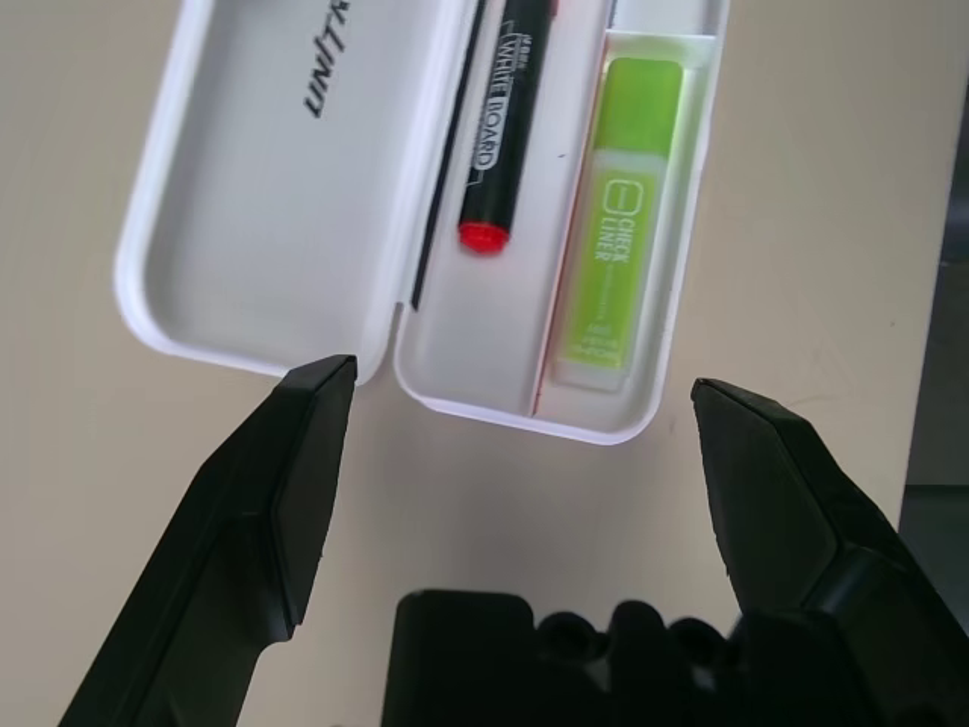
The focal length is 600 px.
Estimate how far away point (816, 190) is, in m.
0.193
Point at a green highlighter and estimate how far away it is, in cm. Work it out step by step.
Position in the image: (621, 196)
Edges: (587, 386), (646, 59)
Span in the image = sqrt((646 - 587)^2 + (386 - 59)^2) = 332 px
Physical span ≈ 11.3 cm
Distance from the camera = focal length * physical span / span in the image = 600 * 11.3 / 332 = 20.4 cm
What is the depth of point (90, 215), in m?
0.241
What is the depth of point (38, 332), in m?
0.237
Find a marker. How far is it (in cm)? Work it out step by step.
Position in the image: (503, 127)
Edges: (480, 119), (529, 129)
Span in the image = sqrt((529 - 480)^2 + (129 - 119)^2) = 50 px
Physical span ≈ 1.7 cm
Distance from the camera = focal length * physical span / span in the image = 600 * 1.7 / 50 = 20.4 cm
